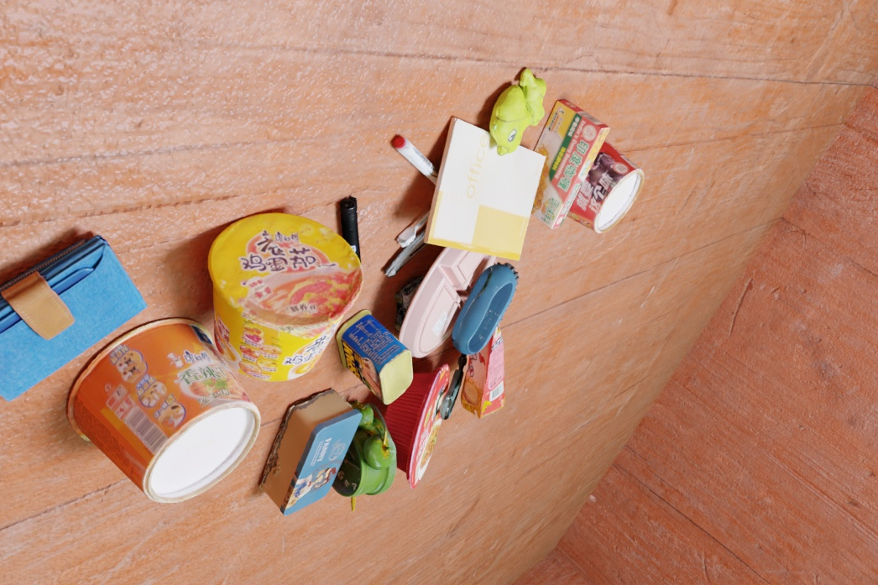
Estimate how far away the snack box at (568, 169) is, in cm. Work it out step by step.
Edge pixels: (587, 112), (534, 216)
Actual size ≈ 15.8 cm
Size in pixels = √((587 − 534)² + (216 − 112)²) = 117 px
Focal length ≈ 770 px
Distance from the camera = focal length × actual size / size in pixels = 770 × 15.8 / 117 = 104.0 cm
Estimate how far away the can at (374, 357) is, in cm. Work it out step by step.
Edge pixels: (342, 324), (407, 388)
Actual size ≈ 11.7 cm
Size in pixels = √((407 − 342)² + (388 − 324)²) = 91 px
Distance from the camera = focal length × actual size / size in pixels = 770 × 11.7 / 91 = 99.0 cm
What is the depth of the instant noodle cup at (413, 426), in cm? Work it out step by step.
Edge pixels: (448, 367), (410, 486)
Actual size ≈ 18.9 cm
Size in pixels = √((448 − 410)² + (486 − 367)²) = 125 px
Distance from the camera = focal length × actual size / size in pixels = 770 × 18.9 / 125 = 116.4 cm
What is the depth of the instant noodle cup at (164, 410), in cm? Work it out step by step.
Edge pixels: (106, 345), (233, 470)
Actual size ≈ 16.7 cm
Size in pixels = √((233 − 106)² + (470 − 345)²) = 178 px
Distance from the camera = focal length × actual size / size in pixels = 770 × 16.7 / 178 = 72.2 cm
